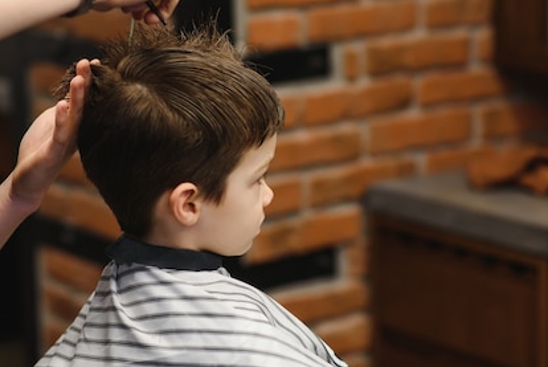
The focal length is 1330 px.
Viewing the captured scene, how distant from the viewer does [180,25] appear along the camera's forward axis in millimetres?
2810

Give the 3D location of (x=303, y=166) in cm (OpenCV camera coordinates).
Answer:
(7, -4, 300)

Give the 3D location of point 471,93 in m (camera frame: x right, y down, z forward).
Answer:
(0.49, -0.22, 3.28)

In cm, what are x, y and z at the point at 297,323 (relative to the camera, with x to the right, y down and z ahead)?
(3, 18, 170)

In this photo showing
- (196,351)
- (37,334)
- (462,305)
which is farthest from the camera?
(37,334)

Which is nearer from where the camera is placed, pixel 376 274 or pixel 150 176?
pixel 150 176

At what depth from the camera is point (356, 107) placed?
3080 mm

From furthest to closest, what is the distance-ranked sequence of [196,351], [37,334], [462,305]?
[37,334] > [462,305] > [196,351]

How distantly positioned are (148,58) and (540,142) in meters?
2.01

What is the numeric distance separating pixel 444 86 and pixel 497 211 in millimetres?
462

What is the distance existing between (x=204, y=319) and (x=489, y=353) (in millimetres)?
1498

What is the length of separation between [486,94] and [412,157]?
27 cm

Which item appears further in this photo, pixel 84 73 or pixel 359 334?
pixel 359 334

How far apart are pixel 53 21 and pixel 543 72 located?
1.19m

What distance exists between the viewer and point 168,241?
1633 mm

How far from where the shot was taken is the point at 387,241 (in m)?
3.16

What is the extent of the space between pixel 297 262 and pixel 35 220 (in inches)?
30.6

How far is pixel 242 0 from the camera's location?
2.85m

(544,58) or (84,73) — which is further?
(544,58)

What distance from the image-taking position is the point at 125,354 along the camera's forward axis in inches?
62.1

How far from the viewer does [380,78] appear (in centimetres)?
311

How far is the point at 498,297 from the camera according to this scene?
2.91 meters

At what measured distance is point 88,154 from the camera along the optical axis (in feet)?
5.24
